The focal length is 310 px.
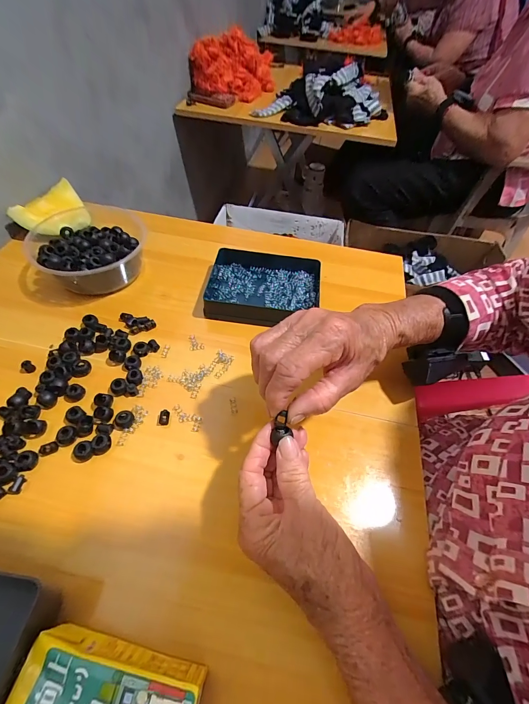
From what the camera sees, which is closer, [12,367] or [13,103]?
[12,367]

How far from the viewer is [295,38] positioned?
4.587 ft

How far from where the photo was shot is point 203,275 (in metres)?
0.453

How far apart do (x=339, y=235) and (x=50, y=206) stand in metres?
0.755

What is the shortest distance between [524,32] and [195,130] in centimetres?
93.0

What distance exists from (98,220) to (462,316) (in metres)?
0.513

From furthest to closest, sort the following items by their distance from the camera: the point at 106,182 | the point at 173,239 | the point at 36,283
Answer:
1. the point at 106,182
2. the point at 173,239
3. the point at 36,283

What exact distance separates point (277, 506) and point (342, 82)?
103.9 cm

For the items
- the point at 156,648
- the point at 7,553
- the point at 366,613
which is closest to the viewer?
the point at 366,613

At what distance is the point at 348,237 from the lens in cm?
94.5

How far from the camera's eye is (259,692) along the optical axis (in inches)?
8.20

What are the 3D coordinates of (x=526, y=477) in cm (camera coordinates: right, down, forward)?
(17.8, 8.5, 21.0)

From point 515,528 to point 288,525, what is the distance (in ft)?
0.467

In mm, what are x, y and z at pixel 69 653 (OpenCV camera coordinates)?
(-117, 182, 186)

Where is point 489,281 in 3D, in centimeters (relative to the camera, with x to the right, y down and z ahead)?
(22.5, -7.1, 31.0)

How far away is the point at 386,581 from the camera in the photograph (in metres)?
0.250

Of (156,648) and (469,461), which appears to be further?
(469,461)

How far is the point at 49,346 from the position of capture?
1.181 feet

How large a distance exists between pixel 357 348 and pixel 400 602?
203 millimetres

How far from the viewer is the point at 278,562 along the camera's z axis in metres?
0.194

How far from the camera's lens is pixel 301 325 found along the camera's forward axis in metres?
0.235

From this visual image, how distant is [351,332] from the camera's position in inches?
8.87

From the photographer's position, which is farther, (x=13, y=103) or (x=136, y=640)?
(x=13, y=103)
